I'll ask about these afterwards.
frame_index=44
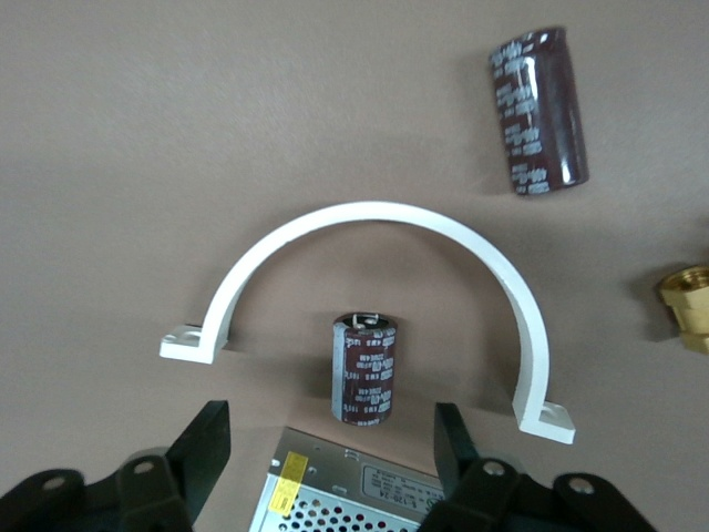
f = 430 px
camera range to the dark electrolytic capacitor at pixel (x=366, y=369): 192 millimetres.
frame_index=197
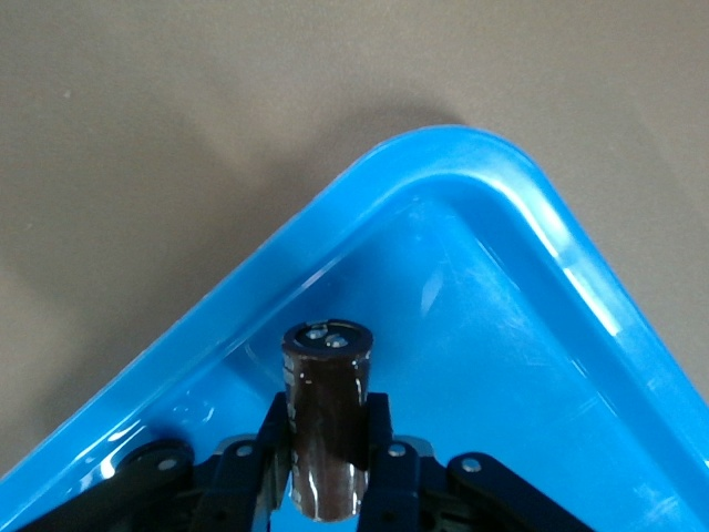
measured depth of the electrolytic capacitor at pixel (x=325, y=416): 129 millimetres.
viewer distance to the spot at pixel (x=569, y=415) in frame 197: 173 millimetres.
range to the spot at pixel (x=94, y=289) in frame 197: 161 millimetres.
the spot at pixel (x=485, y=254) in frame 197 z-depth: 151 millimetres.
